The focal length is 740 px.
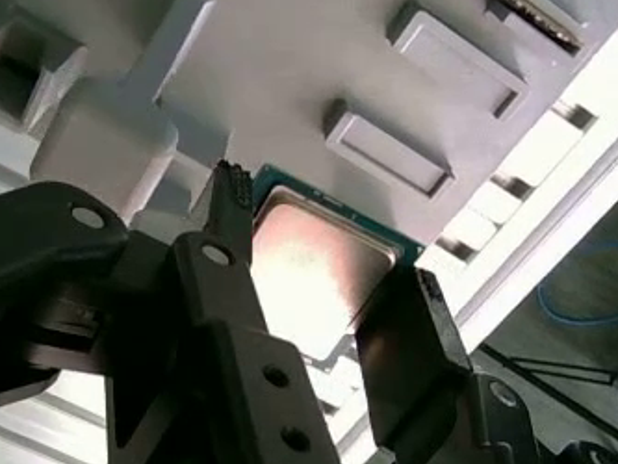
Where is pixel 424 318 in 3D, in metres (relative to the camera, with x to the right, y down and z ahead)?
(0.022, 0.017, 0.142)

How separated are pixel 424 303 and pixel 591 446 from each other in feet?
0.13

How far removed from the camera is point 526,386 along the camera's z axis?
153.9 centimetres

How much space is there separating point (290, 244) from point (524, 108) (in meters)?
0.20

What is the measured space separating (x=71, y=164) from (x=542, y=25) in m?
0.19

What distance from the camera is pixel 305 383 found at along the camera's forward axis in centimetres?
9.1

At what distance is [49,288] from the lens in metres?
0.10

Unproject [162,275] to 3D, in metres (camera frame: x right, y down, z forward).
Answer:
(-0.023, 0.007, 0.113)

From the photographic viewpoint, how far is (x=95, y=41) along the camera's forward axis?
0.30 meters

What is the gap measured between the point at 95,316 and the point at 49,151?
0.274 ft

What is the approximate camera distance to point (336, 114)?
1.037 ft

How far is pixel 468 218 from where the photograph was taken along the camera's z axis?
355 millimetres

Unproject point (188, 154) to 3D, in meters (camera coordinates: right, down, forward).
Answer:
(-0.050, -0.032, 0.308)

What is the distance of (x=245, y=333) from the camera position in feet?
0.31

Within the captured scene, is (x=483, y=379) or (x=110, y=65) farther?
(x=110, y=65)

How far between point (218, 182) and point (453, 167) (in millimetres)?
208

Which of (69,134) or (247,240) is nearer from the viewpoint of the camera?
(247,240)

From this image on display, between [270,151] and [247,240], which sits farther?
[270,151]

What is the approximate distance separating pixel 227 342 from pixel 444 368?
52mm

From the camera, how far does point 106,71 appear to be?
1.018ft

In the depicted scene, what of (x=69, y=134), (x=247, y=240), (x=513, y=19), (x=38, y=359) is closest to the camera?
(x=38, y=359)

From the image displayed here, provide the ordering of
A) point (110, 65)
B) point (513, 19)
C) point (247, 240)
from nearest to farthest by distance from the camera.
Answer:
point (247, 240) → point (513, 19) → point (110, 65)

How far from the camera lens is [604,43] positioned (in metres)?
0.31
